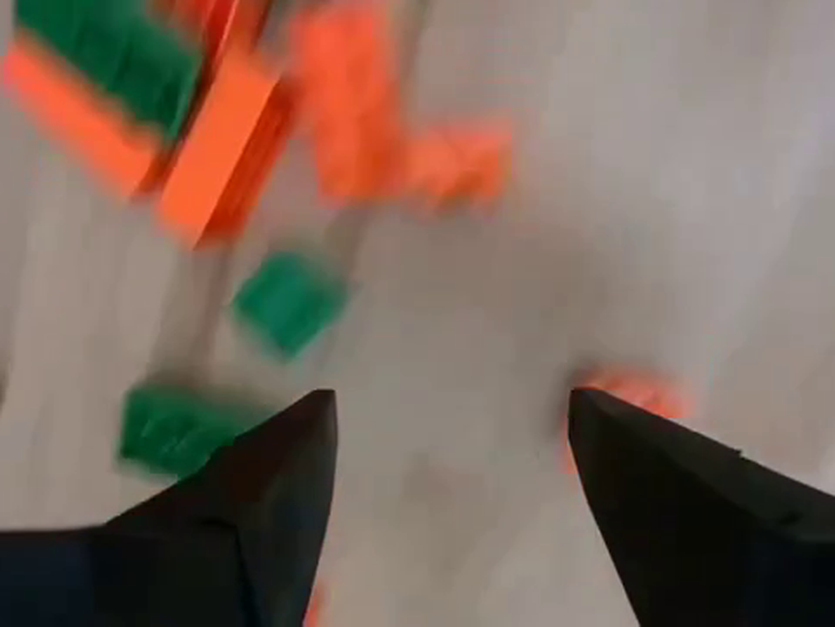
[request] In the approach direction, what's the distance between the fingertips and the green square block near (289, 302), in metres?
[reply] 0.100 m
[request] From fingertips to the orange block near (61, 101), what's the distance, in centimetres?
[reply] 18.0 cm
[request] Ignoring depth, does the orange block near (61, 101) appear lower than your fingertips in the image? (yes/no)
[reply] No
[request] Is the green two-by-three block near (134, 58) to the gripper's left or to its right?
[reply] Left
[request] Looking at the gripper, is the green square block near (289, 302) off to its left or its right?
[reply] Left
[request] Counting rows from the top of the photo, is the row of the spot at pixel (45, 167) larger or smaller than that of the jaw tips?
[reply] Smaller
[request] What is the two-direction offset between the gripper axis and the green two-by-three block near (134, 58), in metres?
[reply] 0.097 m to the left, 0.070 m up
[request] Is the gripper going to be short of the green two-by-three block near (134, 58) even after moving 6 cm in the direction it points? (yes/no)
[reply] Yes
